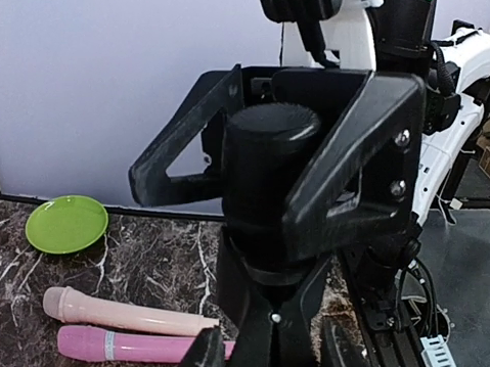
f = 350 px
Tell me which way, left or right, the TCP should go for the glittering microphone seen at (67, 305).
My answer: left.

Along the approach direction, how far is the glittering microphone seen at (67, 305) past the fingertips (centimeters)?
I'd say 19.5 cm.

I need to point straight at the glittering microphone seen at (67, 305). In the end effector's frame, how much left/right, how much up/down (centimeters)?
Move 25.2 cm to the left and 23.3 cm down.

